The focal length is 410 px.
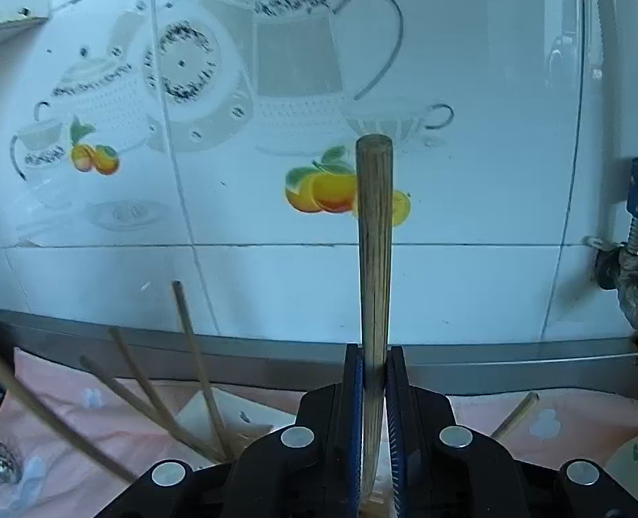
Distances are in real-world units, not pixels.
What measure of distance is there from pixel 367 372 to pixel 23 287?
1.852ft

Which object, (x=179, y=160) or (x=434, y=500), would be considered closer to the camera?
(x=434, y=500)

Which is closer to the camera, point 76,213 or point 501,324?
point 501,324

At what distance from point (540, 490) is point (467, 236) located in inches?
10.88

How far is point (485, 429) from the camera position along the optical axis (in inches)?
14.32

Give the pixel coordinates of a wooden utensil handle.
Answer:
[373,255]

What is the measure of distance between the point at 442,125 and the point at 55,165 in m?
0.377

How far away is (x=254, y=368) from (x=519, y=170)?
0.308 m

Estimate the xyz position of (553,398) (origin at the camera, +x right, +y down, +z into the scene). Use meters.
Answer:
(0.229, 0.141, 0.347)

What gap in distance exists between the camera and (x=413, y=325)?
1.225 feet

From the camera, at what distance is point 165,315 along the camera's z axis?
0.431 m

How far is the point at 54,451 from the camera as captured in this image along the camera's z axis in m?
0.411

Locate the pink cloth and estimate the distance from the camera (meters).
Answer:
[88,476], 0.384 meters

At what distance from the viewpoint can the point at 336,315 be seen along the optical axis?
384 millimetres

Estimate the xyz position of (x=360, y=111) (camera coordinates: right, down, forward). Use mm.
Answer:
(29, -108, 287)

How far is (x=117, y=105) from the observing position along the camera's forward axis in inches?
12.50

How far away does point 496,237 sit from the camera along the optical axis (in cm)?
31.5

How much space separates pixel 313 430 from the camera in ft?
0.270
